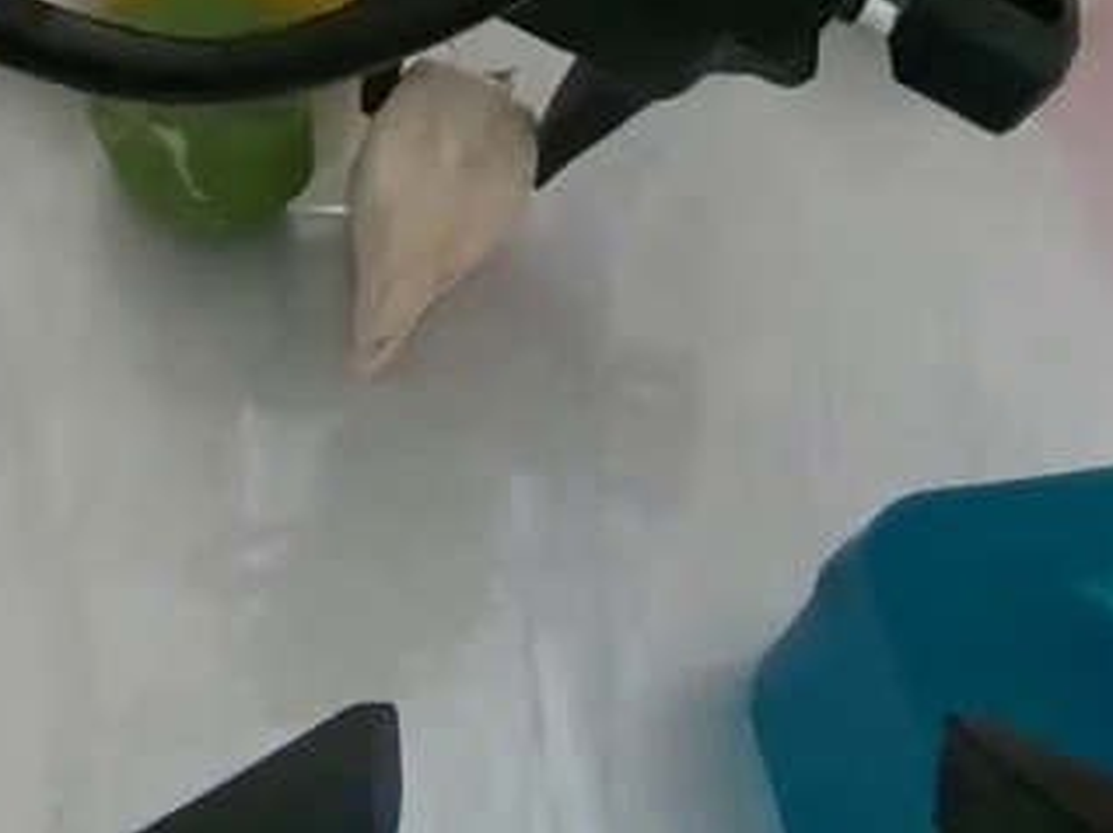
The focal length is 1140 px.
the pale beige garlic bulb located at (x=446, y=155) broader than 0.05 metres
True or false?
False.

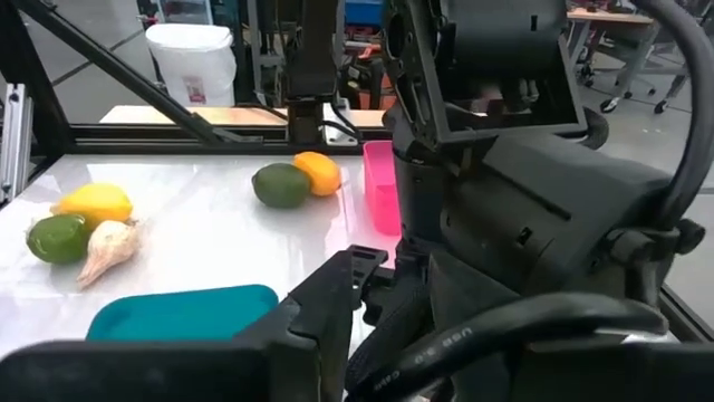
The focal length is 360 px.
the yellow fruit located at (x=318, y=166) broader than 0.02 metres
True or false?
True.

